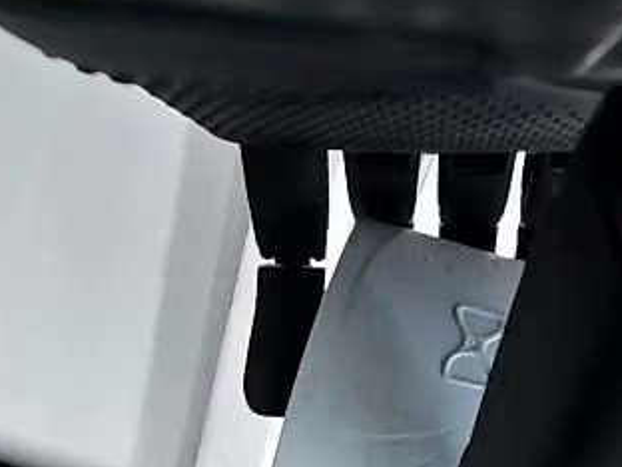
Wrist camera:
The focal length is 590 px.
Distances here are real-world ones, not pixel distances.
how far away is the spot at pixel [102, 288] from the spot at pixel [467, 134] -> 0.324 m
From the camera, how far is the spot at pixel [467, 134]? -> 0.083 m
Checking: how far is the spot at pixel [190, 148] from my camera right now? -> 0.347 m
